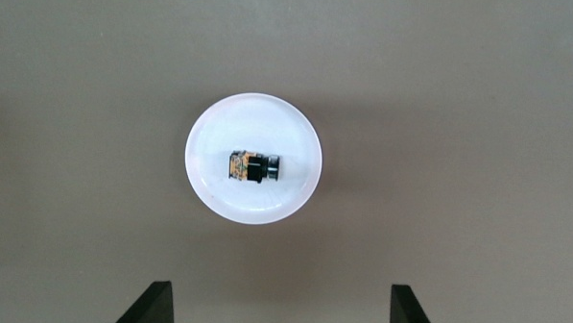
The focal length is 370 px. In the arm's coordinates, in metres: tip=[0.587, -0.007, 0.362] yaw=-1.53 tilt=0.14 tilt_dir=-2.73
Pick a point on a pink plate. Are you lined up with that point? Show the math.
Pink plate: pixel (288, 133)
Where the gripper would land: (285, 137)
Offset right in the picture ≈ 0.004 m
Offset up in the picture ≈ 0.007 m
Picture right, in the arm's axes = (cos(yaw), sin(yaw)) = (cos(-1.53), sin(-1.53)) = (0.041, -0.999)
Picture up, in the arm's axes = (-sin(yaw), cos(yaw)) = (0.999, 0.041)
Move = offset right · picture right + offset up · picture up = 0.004 · (0.041, -0.999) + 0.007 · (0.999, 0.041) = (0.007, -0.004) m
Target = tip + move = (0.587, -0.007) + (0.007, -0.004) = (0.594, -0.011) m
Length of the move = √(0.007² + (-0.004)²) = 0.008 m
Lined up (within 0.02 m)? 0.008 < 0.02, so yes
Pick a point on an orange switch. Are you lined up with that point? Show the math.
Orange switch: pixel (251, 166)
Where the gripper would land: (285, 137)
Offset right in the picture ≈ -0.045 m
Offset up in the picture ≈ -0.032 m
Picture right, in the arm's axes = (cos(yaw), sin(yaw)) = (cos(-1.53), sin(-1.53)) = (0.041, -0.999)
Picture up, in the arm's axes = (-sin(yaw), cos(yaw)) = (0.999, 0.041)
Move = offset right · picture right + offset up · picture up = -0.045 · (0.041, -0.999) + (-0.032) · (0.999, 0.041) = (-0.034, 0.044) m
Target = tip + move = (0.587, -0.007) + (-0.034, 0.044) = (0.553, 0.037) m
Length of the move = √((-0.034)² + 0.044²) = 0.056 m
Lined up (within 0.02 m)? 0.056 ≥ 0.02, so no
